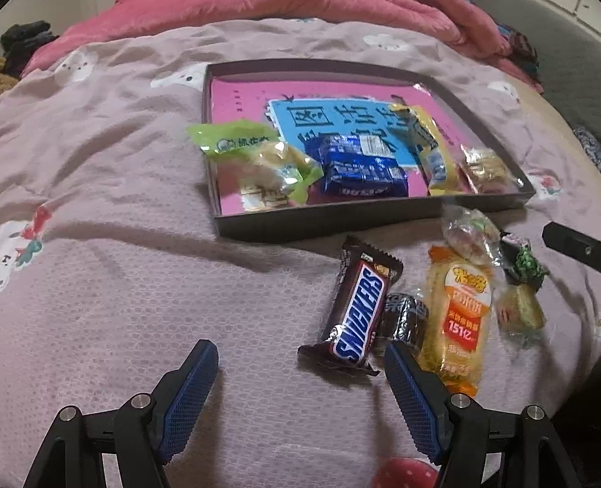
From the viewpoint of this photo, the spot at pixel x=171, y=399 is 6.9 centimeters away.
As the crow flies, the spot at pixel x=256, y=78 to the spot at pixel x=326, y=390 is 31.4 centimeters.
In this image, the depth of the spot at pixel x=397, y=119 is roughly 27.6 centimeters.
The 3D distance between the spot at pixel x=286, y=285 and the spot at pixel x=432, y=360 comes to 9.1 centimeters.
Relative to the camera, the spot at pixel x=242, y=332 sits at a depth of 13.7 centimeters.
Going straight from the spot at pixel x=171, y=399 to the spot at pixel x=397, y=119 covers 31.6 centimeters.
